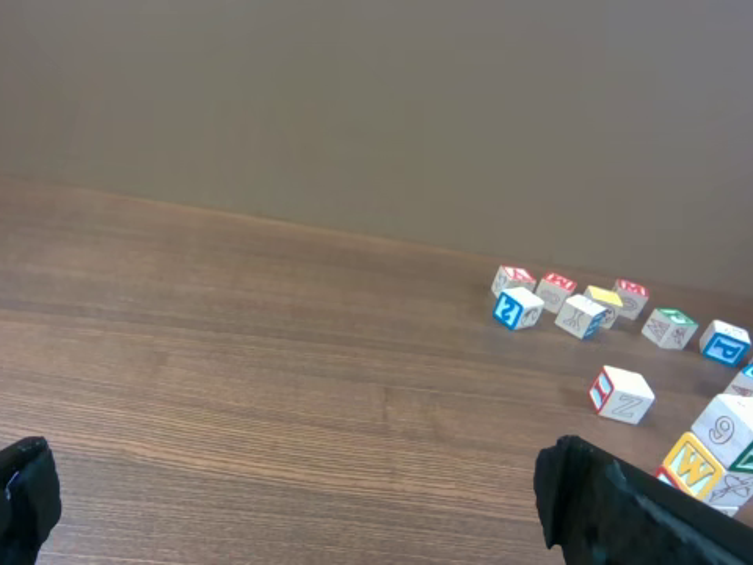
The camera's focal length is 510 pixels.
- Along the gripper's pointing direction, how far is the fingertip plane from the pale wooden cube at (623, 397) in centimetres?
- 23.9 cm in the pointing direction.
- How far to the left or right of where the gripper is pointing is the pale wooden cube at (623, 397) in centimetres?
- 24.3 cm right, more or less.
